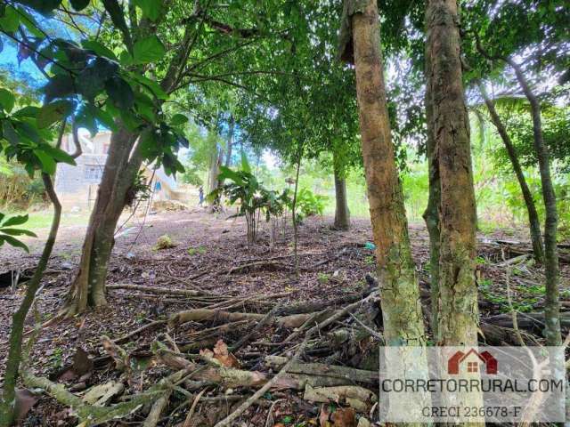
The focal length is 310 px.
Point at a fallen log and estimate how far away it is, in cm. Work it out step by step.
Position in the image: (247, 375)
Opposite edges: (158, 359), (377, 377)
Size in pixels = √((377 − 158)² + (377 − 359)²) = 220 px
Actual size ≈ 135.8 cm
Distance = focal length × actual size ÷ size in pixels = 310 × 135.8 ÷ 220 = 191.4 cm
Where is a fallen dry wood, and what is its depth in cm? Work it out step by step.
Position in the image: (236, 318)
Opposite edges: (170, 316), (329, 314)
Size in pixels = √((329 − 170)² + (316 − 314)²) = 159 px
Actual size ≈ 142.0 cm
Distance = focal length × actual size ÷ size in pixels = 310 × 142.0 ÷ 159 = 276.9 cm
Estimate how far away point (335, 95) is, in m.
2.874
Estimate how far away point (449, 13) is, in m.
1.500
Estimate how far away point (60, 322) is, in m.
3.081
